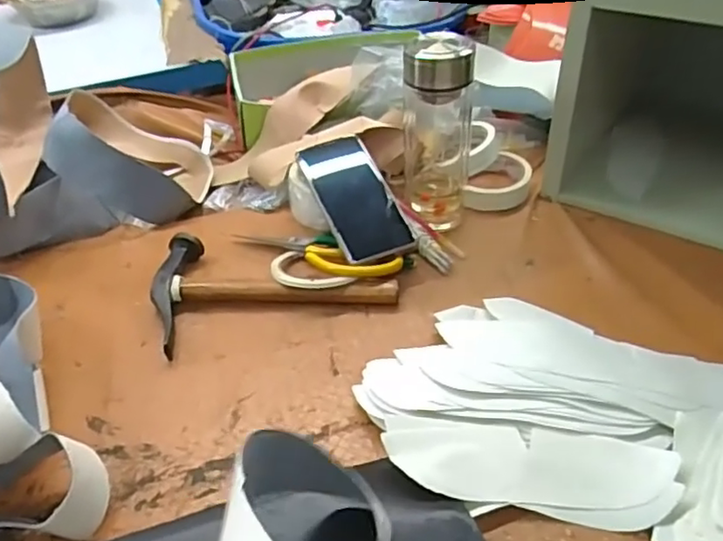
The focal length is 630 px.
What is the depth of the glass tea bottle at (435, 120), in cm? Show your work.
Endpoints: (438, 32), (438, 231)
Real span: about 21.1 cm
Span in the image = 231 - 32 = 199 px
Depth = focal length * real span / span in the image = 630 * 21.1 / 199 = 66.8 cm
